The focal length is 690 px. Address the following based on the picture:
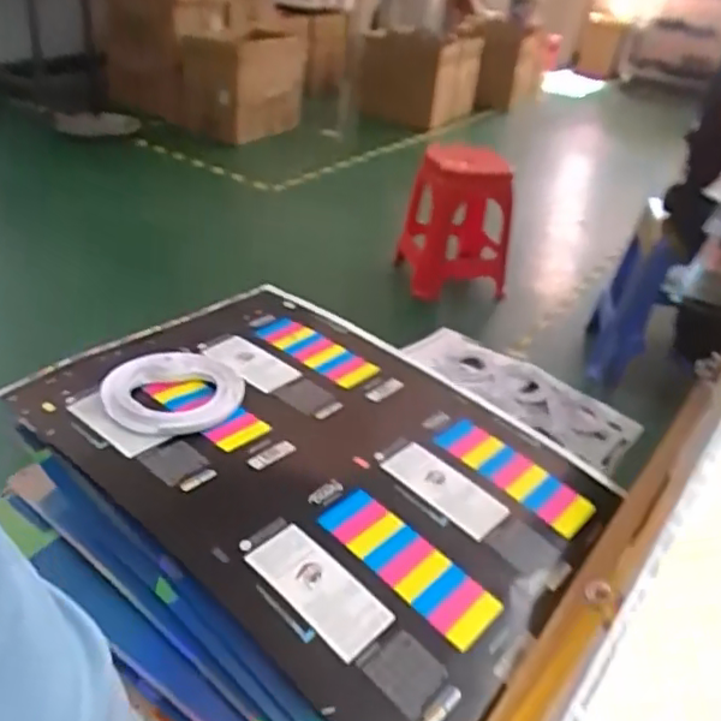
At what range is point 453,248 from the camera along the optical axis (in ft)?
7.828

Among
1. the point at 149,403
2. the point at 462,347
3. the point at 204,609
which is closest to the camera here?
the point at 204,609

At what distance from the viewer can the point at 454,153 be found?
7.337 feet

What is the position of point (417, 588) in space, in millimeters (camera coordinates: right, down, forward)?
(44, 176, 534)

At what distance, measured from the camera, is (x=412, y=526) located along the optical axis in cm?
58.8

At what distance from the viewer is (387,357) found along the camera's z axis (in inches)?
31.22

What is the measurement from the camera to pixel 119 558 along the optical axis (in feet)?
1.920

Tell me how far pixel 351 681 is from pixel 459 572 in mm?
129

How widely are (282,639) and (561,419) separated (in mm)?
1168

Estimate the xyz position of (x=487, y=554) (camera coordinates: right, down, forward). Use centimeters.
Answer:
(10.7, 16.4, 58.3)

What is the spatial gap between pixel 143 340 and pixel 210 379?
13.3 centimetres

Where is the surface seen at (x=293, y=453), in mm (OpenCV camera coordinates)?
(-63, 87, 647)

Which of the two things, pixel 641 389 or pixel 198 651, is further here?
pixel 641 389

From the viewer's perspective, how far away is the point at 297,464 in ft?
2.095

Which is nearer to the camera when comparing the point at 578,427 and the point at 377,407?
the point at 377,407

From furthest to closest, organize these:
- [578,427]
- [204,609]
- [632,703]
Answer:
[578,427]
[204,609]
[632,703]

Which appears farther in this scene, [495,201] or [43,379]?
[495,201]

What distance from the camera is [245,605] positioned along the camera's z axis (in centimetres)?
51.4

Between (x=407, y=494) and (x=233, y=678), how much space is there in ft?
0.677

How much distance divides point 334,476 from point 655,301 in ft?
4.820

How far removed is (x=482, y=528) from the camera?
60.1 centimetres

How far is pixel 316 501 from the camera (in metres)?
0.590

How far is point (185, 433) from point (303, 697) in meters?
0.265
